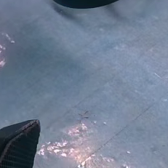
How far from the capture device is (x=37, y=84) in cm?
19.8

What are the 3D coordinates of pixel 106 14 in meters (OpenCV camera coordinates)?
(0.017, -0.052, 0.218)

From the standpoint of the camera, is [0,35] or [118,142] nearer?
[118,142]

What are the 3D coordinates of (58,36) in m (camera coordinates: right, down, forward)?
(-0.018, -0.035, 0.219)

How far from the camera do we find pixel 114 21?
0.695 feet

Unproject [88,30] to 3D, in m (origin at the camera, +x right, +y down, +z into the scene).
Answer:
(0.004, -0.039, 0.214)

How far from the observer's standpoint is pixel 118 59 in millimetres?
192

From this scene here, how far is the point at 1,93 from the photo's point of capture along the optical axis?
0.203 m

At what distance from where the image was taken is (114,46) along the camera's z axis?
0.199 metres

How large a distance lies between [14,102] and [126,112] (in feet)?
0.248

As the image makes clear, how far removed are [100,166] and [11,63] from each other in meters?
0.106

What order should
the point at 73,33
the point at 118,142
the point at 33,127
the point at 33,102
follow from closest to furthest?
the point at 33,127 → the point at 118,142 → the point at 33,102 → the point at 73,33

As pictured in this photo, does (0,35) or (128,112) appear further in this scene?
(0,35)

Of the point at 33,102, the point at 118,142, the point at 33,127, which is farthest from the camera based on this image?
the point at 33,102

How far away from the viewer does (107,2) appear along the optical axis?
210mm

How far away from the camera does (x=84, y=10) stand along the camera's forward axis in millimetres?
227

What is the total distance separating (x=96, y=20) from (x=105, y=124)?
87 mm

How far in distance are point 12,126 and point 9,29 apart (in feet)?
0.522

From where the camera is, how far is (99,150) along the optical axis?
159 mm

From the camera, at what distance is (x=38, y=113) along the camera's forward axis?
18.4 cm

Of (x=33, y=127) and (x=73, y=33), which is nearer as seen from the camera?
(x=33, y=127)

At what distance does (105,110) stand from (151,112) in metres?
0.027
